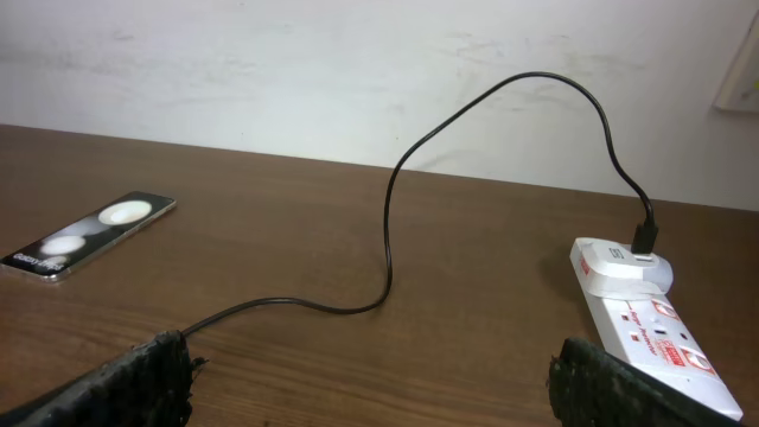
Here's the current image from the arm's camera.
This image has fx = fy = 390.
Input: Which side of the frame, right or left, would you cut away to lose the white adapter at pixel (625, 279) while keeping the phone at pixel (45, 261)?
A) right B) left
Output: A
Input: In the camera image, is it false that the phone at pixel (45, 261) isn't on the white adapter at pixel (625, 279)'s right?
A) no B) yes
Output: A
